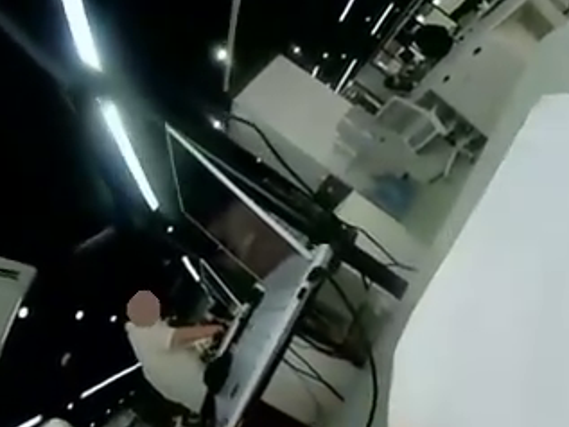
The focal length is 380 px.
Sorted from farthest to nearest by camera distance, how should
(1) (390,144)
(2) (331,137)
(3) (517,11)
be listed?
(2) (331,137) > (1) (390,144) > (3) (517,11)

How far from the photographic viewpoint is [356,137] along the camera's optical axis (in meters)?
3.81

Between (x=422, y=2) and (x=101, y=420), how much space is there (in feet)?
23.84

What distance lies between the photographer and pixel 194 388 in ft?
6.92

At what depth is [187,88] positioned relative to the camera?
4.11 metres

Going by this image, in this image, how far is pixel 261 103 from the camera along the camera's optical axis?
14.946 feet

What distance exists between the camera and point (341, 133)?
3964mm

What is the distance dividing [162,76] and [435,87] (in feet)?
8.76

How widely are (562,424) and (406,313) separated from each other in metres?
0.31

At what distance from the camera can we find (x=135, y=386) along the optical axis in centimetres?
484.1

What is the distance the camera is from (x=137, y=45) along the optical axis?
3.09 meters

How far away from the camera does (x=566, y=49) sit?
1.698ft

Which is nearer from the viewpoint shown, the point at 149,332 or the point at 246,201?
the point at 246,201

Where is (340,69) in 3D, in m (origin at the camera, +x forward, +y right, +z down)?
(4.783, 0.641, -1.940)

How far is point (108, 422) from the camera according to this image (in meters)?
4.62

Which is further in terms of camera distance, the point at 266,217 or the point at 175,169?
the point at 175,169

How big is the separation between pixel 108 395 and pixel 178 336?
3.80 metres

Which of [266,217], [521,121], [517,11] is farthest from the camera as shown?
[517,11]

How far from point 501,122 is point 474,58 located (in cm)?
190.6

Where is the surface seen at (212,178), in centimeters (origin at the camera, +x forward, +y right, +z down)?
(45.5, -8.8, -4.4)

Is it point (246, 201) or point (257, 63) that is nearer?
point (246, 201)

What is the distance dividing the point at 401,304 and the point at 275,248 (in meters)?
0.19

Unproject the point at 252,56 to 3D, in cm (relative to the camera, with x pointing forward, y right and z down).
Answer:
(456.8, -49.8, -199.8)
